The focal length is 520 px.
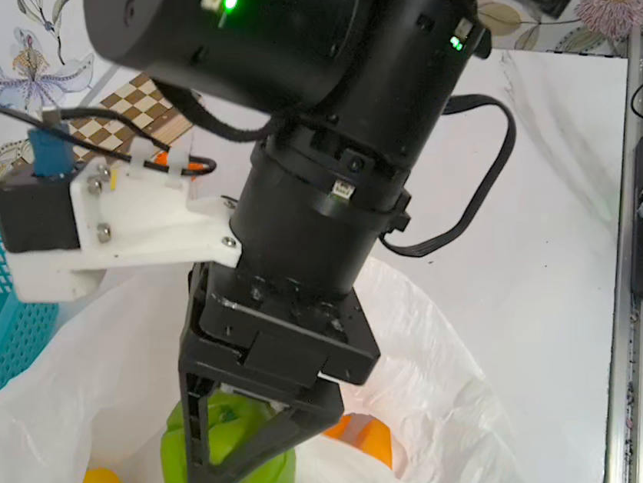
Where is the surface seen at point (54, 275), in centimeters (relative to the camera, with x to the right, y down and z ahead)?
(-10.3, 1.2, 18.7)

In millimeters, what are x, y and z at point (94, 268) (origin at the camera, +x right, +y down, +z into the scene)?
(-87, 10, 188)

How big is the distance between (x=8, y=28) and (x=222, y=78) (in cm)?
71.0

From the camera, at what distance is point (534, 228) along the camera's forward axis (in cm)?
55.3

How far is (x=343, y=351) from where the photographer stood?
181 mm

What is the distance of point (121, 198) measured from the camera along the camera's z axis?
19.2cm

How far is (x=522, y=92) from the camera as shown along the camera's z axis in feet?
2.24

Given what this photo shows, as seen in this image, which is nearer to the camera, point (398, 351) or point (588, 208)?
point (398, 351)

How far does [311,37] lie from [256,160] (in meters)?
0.06

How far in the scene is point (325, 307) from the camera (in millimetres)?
197

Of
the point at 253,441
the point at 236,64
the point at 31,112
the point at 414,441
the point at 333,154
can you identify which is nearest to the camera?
the point at 236,64

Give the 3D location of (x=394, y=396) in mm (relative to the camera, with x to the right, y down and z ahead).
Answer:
(50, 104, 374)

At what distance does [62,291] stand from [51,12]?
2.329 ft

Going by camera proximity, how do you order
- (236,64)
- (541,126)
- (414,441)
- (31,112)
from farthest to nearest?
(31,112) → (541,126) → (414,441) → (236,64)

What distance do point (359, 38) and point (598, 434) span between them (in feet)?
1.29

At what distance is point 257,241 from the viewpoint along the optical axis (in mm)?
193

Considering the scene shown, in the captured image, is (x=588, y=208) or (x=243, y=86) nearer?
(x=243, y=86)

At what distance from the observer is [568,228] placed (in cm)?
55.0

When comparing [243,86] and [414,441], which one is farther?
[414,441]

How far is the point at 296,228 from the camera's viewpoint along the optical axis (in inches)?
7.37

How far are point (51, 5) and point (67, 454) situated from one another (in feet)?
2.28

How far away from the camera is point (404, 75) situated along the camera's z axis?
0.17m

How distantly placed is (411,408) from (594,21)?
2.035 ft
